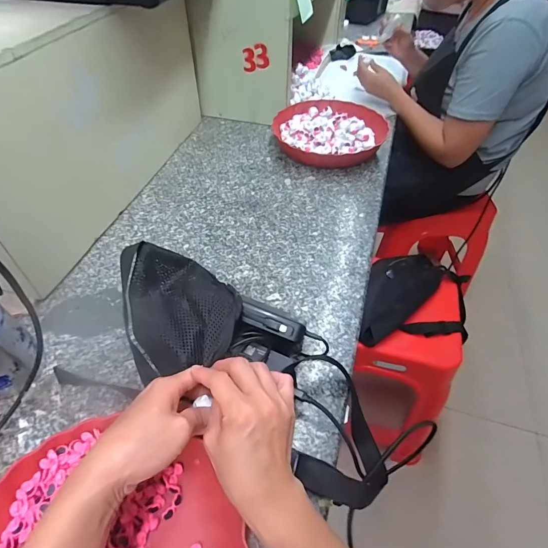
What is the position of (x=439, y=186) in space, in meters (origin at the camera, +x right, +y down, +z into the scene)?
(0.458, -0.241, 0.960)

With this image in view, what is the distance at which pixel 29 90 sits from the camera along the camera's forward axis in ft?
1.30

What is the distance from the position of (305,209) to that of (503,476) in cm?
105.8

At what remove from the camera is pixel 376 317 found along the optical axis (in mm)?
734

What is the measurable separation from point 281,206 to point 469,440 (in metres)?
1.01

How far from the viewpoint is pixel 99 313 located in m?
0.48

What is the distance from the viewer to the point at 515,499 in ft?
3.40

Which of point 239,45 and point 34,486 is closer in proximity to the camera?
point 34,486

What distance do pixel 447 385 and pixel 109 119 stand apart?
2.711 ft

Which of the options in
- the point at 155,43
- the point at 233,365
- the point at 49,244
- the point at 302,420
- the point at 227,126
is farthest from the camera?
the point at 227,126

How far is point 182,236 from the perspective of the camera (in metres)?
0.59

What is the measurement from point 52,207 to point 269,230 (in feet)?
1.08

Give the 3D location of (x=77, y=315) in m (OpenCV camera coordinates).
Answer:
(-0.282, 0.059, 0.483)

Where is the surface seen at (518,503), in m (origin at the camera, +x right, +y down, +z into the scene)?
(0.726, 0.682, 1.035)

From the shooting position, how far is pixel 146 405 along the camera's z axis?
26.5cm

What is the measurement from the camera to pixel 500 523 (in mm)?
1035

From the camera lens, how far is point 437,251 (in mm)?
1495

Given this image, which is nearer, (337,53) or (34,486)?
(34,486)

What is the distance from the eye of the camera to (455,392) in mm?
1669

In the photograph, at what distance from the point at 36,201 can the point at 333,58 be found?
3.406ft

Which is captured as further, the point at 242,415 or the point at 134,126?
the point at 134,126

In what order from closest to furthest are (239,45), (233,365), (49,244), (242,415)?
(242,415), (233,365), (49,244), (239,45)

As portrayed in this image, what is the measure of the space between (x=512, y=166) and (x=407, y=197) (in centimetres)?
189.8
